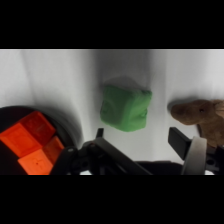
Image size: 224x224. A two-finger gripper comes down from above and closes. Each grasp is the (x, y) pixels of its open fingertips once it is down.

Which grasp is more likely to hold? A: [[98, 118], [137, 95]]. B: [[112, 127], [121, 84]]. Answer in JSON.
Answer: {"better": "B", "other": "finger_hits_object"}

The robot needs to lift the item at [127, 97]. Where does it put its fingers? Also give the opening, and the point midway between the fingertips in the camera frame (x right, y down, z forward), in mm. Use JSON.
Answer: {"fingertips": [[110, 127], [124, 84]], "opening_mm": 89, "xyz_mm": [10, -13, 238]}

